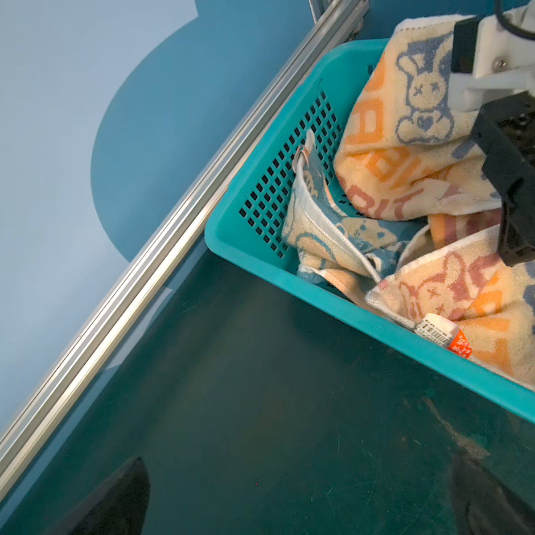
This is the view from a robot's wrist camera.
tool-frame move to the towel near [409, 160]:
0.120 meters right / 0.049 meters up / 0.261 meters forward.
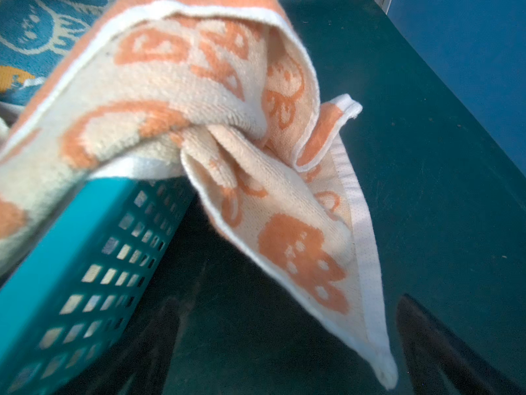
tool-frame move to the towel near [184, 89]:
0.030 meters left / 0.081 meters up / 0.017 meters forward.
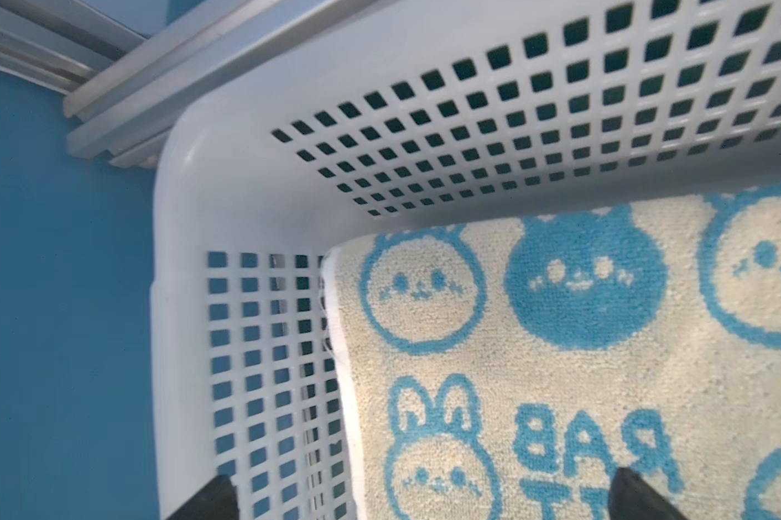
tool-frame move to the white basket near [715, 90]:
0.104 meters right / 0.077 meters up / 0.075 meters forward.
